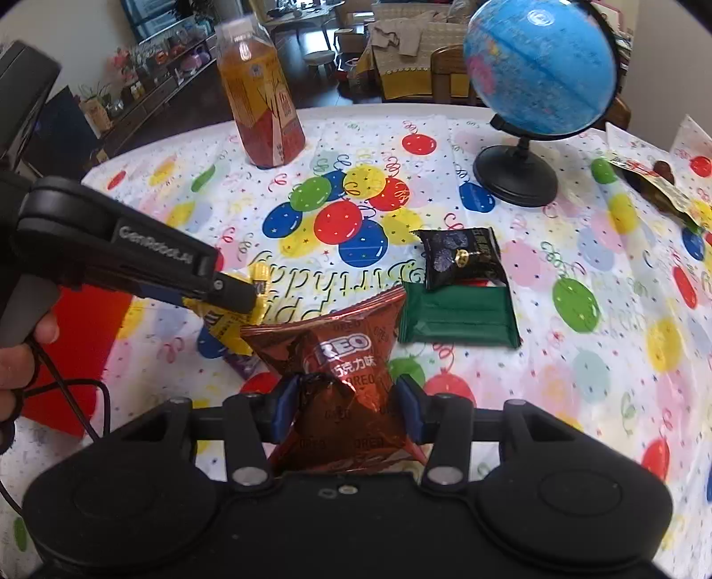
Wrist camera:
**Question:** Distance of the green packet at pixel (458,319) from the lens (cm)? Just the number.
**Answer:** 22.5

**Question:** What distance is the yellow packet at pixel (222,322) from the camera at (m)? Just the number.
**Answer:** 0.190

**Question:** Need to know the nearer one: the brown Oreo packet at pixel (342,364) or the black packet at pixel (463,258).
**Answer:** brown Oreo packet

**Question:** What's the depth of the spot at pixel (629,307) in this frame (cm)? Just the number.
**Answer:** 21.2

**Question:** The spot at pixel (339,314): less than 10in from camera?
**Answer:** Yes.

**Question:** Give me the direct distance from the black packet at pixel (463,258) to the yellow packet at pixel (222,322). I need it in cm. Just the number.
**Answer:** 17.0

